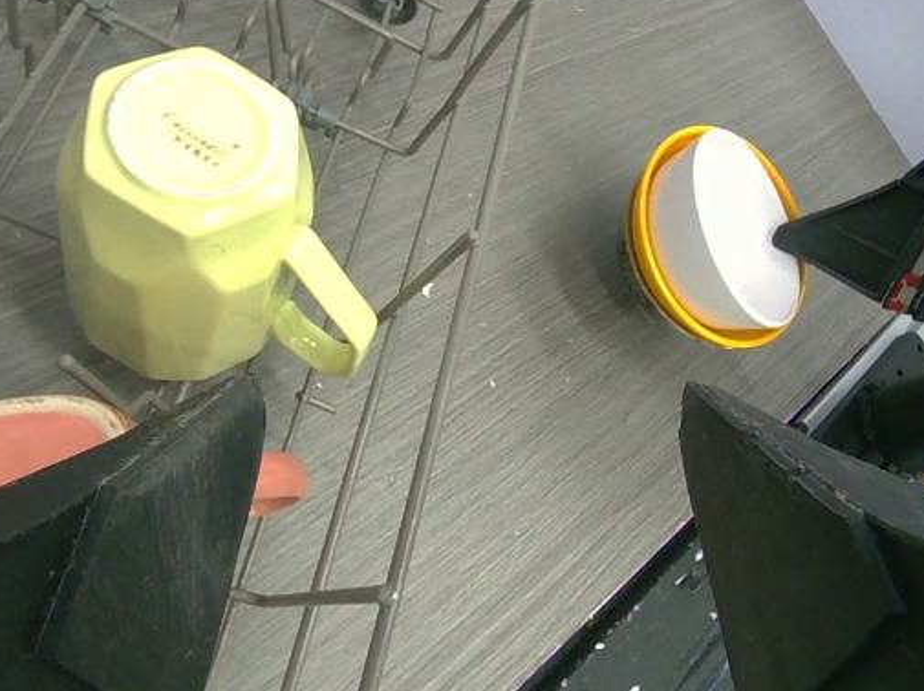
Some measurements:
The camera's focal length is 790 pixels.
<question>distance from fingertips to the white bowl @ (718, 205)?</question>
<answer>310 millimeters.</answer>
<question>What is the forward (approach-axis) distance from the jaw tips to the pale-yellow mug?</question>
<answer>72 millimeters.</answer>
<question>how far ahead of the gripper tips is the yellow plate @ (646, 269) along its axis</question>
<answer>202 millimeters.</answer>
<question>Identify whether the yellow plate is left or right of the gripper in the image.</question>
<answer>Right.</answer>
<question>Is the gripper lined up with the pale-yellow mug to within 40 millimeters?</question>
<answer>No.</answer>
